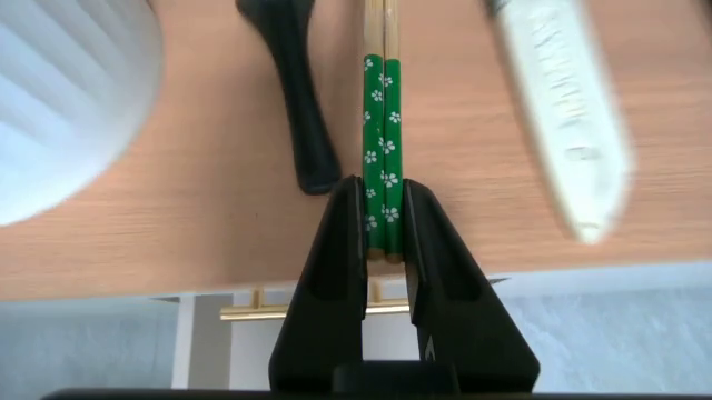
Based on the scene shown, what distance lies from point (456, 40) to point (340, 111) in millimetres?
88

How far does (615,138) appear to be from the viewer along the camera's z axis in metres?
0.19

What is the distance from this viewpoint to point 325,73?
0.692 ft

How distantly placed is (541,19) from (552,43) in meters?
0.02

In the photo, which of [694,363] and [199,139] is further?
[694,363]

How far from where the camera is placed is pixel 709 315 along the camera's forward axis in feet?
2.84

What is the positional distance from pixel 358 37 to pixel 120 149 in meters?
0.15

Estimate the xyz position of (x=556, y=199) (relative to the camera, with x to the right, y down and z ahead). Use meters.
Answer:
(0.099, -0.001, 0.176)

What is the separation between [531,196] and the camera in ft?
0.59

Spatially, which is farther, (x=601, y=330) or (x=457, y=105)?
(x=601, y=330)

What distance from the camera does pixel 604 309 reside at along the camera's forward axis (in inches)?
34.64

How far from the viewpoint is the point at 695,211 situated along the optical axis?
0.18 meters

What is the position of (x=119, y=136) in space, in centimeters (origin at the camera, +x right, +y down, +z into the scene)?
(-12.2, -3.4, 18.7)

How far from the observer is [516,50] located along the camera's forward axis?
20.1 centimetres

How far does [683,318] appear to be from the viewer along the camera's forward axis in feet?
2.84

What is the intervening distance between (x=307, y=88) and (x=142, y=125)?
9.3cm

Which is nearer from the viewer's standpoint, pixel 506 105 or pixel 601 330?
pixel 506 105

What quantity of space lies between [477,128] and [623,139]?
7.6 cm

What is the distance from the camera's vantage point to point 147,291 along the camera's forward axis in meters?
0.17

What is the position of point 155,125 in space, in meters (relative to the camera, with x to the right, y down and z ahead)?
(-0.109, -0.042, 0.197)

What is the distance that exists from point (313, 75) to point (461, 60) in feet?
0.29
